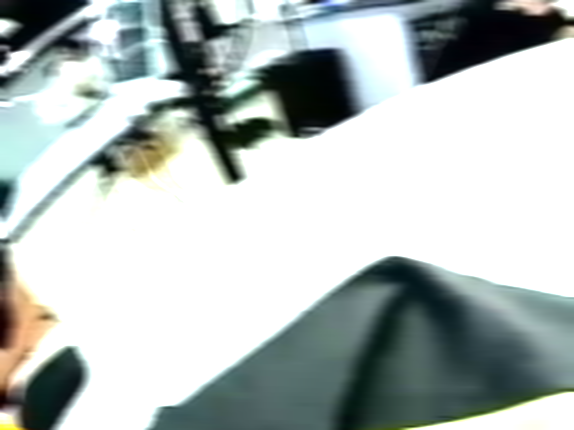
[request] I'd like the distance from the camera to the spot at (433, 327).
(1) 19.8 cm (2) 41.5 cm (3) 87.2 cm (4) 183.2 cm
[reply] 1
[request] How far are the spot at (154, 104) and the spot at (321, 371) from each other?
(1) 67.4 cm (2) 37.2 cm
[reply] 2
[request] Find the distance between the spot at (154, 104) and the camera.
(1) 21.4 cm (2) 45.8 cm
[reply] 2
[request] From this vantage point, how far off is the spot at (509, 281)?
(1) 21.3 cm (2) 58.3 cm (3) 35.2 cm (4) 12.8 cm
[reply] 1
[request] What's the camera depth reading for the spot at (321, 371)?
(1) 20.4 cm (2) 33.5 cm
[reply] 1
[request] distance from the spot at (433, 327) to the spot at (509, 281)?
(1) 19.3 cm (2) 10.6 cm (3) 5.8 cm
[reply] 3
